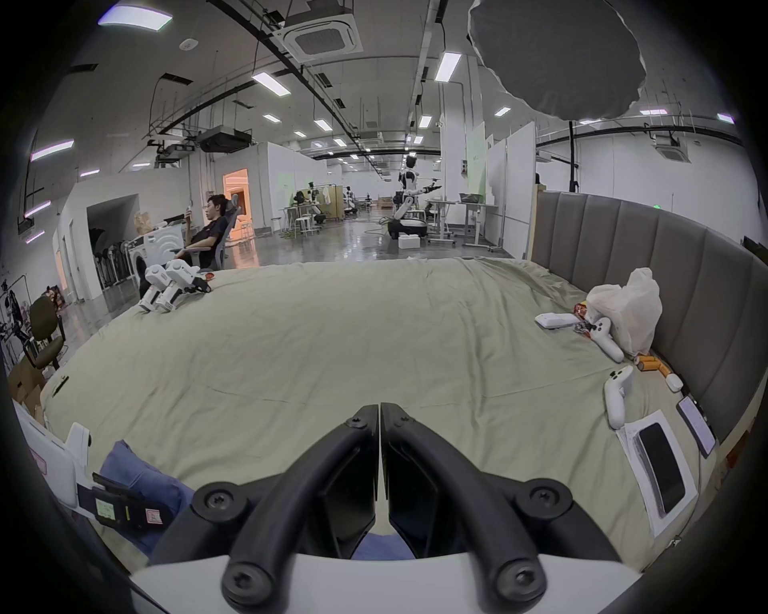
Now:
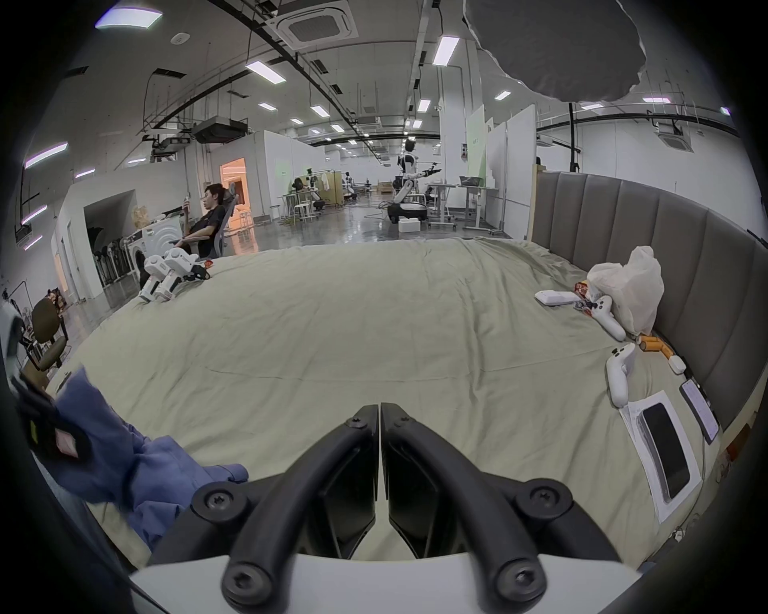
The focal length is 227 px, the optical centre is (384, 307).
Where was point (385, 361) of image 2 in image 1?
[389, 387]
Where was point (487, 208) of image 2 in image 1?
[487, 225]
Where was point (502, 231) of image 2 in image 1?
[501, 248]
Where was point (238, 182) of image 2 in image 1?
[240, 193]
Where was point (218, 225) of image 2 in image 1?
[219, 237]
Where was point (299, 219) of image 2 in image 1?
[300, 232]
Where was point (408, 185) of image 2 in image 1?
[409, 201]
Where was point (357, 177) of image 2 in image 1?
[358, 192]
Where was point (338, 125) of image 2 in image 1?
[340, 139]
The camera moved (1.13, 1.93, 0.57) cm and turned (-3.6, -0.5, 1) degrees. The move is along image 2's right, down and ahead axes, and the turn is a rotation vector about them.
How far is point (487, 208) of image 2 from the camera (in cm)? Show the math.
Match in image 1: (487, 225)
Lens distortion: too large to triangulate
Estimated depth ≈ 358.6 cm
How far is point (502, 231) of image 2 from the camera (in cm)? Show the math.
Match in image 1: (501, 248)
Lens distortion: too large to triangulate
Estimated depth ≈ 308.6 cm
